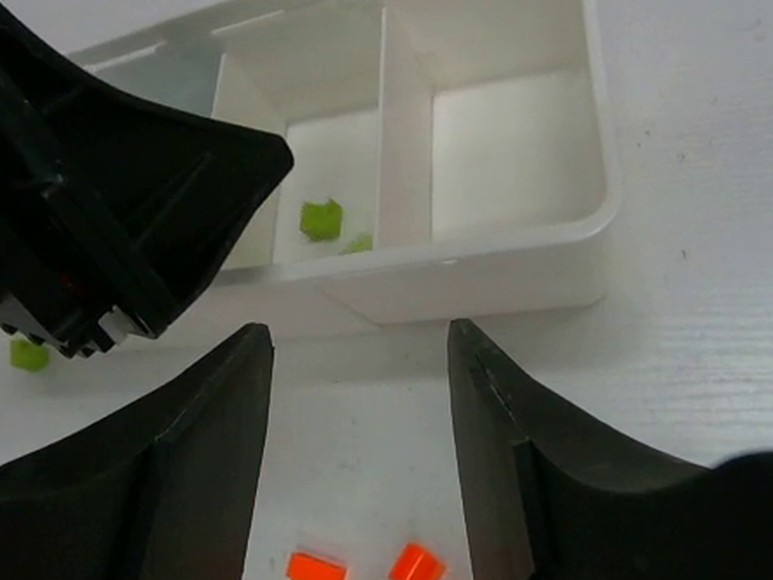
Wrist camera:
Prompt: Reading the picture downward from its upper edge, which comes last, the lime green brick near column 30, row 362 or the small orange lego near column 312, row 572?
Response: the small orange lego

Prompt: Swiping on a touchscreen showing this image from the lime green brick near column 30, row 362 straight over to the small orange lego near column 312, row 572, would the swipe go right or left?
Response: right

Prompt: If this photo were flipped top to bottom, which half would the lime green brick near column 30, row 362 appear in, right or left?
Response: left

